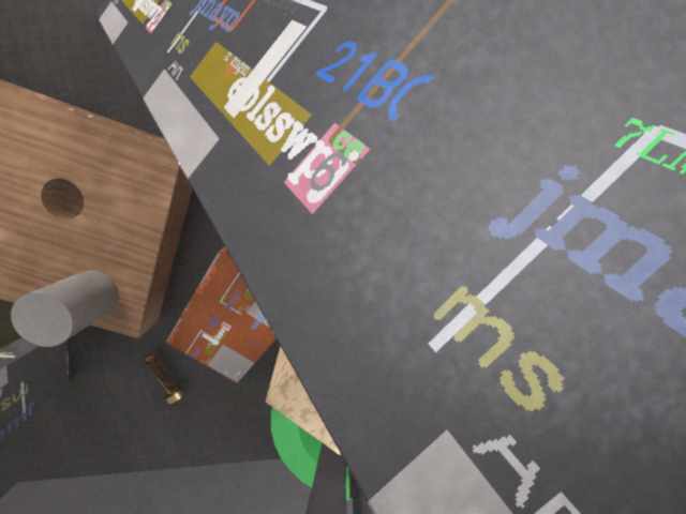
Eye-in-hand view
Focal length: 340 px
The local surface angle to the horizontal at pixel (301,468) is 0°.
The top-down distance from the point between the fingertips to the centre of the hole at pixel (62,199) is 159 mm.
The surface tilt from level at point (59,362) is 90°.
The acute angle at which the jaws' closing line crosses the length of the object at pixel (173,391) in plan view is 62°.
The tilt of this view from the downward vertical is 14°.
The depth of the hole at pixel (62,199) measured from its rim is 11 mm.
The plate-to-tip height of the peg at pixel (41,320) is 34 mm.
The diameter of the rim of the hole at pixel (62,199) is 20 mm.
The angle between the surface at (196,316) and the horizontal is 21°.
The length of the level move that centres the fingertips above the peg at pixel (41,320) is 134 mm.
